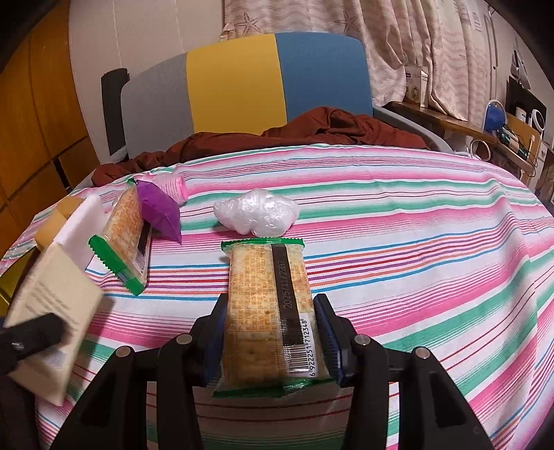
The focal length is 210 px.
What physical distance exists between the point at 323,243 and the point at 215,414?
0.474 feet

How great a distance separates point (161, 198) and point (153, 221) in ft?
0.077

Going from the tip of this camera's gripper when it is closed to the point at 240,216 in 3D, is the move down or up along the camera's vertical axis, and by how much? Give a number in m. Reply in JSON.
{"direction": "up", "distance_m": 0.057}

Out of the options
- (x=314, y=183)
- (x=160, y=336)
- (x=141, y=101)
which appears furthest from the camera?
(x=141, y=101)

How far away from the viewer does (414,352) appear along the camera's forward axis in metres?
0.061

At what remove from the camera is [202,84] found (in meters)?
0.641

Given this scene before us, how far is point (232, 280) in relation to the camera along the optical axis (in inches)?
4.74

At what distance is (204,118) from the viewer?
72.0 centimetres

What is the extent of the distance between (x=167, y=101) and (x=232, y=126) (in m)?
0.322

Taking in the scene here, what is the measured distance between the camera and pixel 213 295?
14.3cm

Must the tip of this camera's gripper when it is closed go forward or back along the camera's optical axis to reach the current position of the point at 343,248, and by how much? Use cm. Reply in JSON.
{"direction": "forward", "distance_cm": 3.4}

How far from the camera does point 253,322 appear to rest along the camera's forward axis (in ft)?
0.328

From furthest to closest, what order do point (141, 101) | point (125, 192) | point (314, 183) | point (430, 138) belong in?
point (141, 101), point (430, 138), point (314, 183), point (125, 192)

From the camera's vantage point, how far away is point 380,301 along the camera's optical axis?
126 millimetres

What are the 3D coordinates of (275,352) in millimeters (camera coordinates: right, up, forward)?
(2, -50, 88)

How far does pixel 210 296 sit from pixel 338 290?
3.50 inches

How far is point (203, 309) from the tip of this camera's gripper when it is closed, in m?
0.049

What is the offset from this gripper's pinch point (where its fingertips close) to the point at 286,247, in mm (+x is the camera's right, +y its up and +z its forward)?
(9, 33, 16)

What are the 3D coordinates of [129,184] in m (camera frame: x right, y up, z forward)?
(-0.151, 0.062, 0.183)

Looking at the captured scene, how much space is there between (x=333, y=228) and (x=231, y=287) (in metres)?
0.107

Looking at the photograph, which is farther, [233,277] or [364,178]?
[364,178]

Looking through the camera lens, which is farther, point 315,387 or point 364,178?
point 364,178

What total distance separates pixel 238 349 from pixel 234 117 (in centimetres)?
84.0

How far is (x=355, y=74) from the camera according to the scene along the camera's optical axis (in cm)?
62.0

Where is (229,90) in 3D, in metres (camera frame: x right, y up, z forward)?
(-0.163, 0.586, 0.659)

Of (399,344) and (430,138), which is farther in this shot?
(430,138)

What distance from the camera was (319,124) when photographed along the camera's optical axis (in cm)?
43.1
